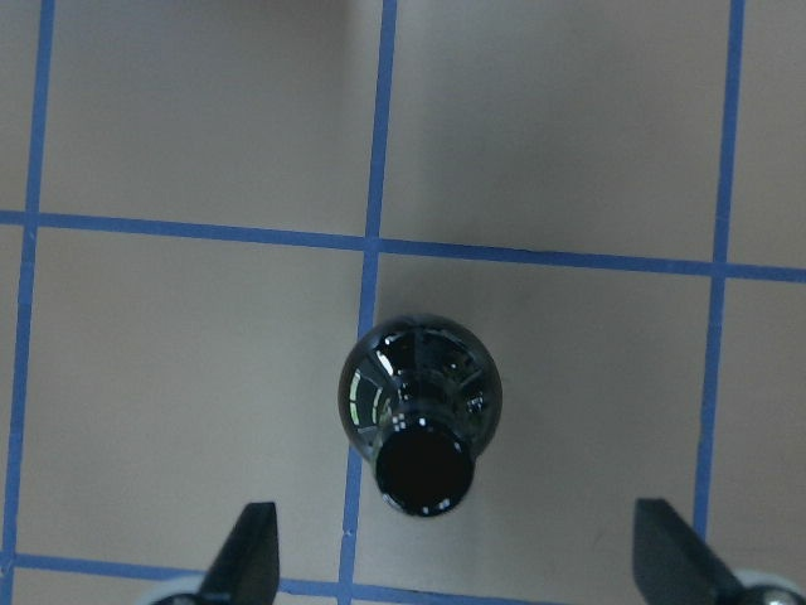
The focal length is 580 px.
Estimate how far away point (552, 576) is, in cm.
40.2
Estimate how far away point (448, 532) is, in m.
0.402
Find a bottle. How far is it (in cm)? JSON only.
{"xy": [443, 415], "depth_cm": 16.5}
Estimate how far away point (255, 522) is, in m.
0.133
